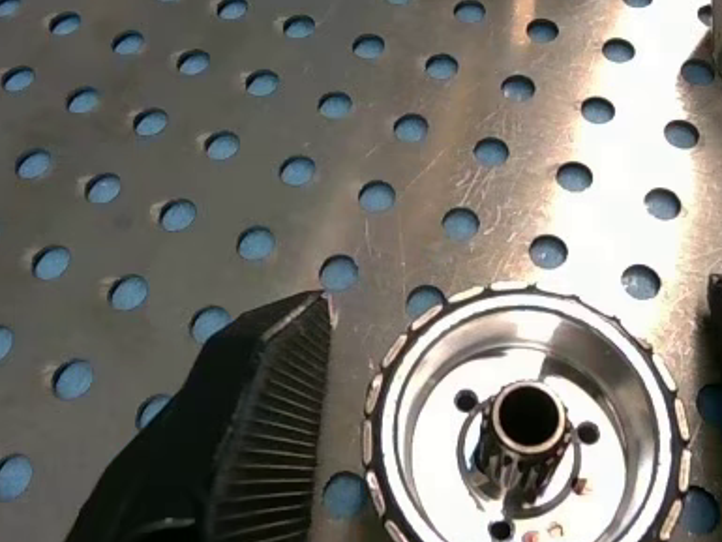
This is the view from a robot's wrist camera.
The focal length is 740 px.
Q1. Who is nearer to the camera, the metal roller at <527, 449> or the spot at <209, 331>?
A1. metal roller at <527, 449>

Q2. From the camera, how far is the spot at <664, 484> in inches? Digits only.
A2. 3.2

Q3. I want the depth gap: how far behind the spot at <201, 507> is the spot at <548, 392> in inches? Digits only.
A3. 0.8

